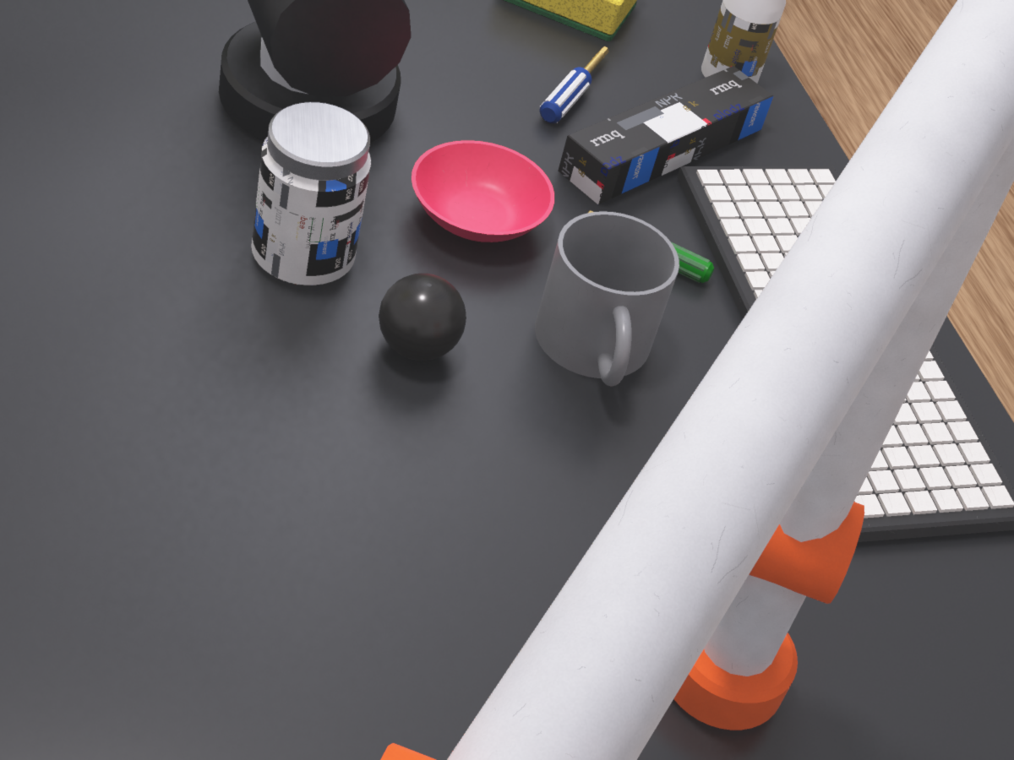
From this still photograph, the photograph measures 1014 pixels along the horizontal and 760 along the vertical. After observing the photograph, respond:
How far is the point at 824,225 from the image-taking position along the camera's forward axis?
0.535 m

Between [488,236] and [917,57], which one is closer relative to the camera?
[488,236]

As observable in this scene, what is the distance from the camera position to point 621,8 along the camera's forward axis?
1401 millimetres

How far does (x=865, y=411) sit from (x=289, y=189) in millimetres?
439

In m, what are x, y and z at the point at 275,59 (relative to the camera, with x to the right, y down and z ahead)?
(-0.161, -0.222, 1.176)

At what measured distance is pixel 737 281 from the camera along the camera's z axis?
1.209 metres

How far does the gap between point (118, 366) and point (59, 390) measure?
4.1cm

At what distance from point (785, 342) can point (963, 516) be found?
0.628m

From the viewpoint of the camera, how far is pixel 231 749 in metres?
0.887

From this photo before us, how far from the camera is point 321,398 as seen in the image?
107.3 cm

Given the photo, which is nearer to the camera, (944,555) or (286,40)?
(944,555)

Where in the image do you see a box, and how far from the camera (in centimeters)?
(663, 134), 127.9 centimeters

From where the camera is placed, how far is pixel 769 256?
1231 mm

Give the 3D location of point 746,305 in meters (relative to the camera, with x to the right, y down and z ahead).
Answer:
(0.169, -0.053, 1.195)

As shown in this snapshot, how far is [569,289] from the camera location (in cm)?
109.4

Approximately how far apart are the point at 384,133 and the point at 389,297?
0.232 metres

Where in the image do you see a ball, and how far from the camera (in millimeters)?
[422,317], 1072 millimeters

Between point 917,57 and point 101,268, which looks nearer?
point 101,268

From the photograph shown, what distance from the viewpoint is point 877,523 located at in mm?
1069
